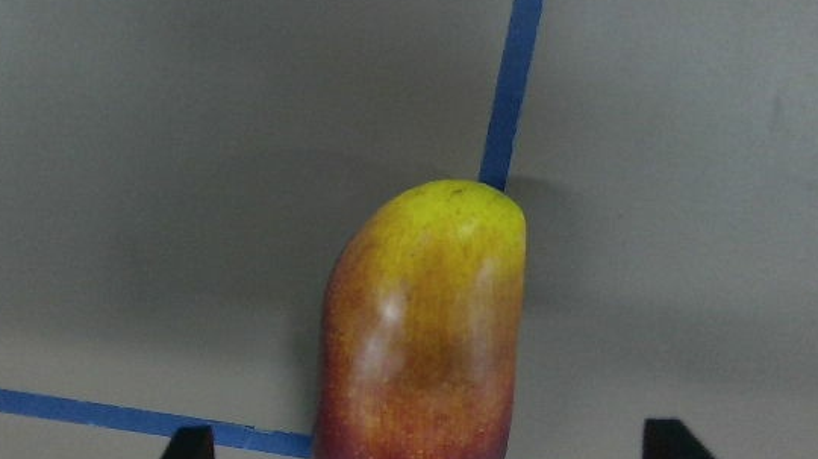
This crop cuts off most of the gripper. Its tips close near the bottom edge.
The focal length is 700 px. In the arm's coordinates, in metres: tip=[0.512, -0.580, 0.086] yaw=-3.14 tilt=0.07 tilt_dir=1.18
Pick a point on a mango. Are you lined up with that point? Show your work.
Mango: at (423, 293)
Where the gripper would land: (418, 373)
Error right in the picture ≈ 0.001 m
Error up in the picture ≈ 0.022 m
Picture right, in the arm's axes = (cos(yaw), sin(yaw)) = (cos(-3.14), sin(-3.14)) = (-1.000, -0.002)
Picture up, in the arm's axes = (-sin(yaw), cos(yaw)) = (0.002, -1.000)
Move = error right * picture right + error up * picture up = 0.001 * (-1.000, -0.002) + 0.022 * (0.002, -1.000) = (-0.001, -0.022) m
New position = tip + move = (0.512, -0.580) + (-0.001, -0.022) = (0.511, -0.602) m
Distance to move = sqrt((-0.001)^2 + (-0.022)^2) = 0.022 m
Lined up (within 0.02 m)? 0.022 >= 0.02, so no
